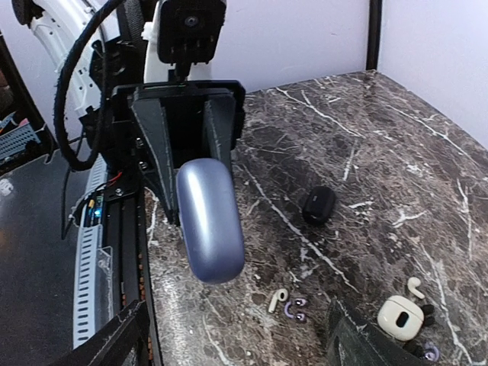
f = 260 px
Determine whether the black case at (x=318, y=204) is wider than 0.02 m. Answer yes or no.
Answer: yes
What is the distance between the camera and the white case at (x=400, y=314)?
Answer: approx. 0.219 m
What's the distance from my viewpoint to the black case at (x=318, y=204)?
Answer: approx. 0.343 m
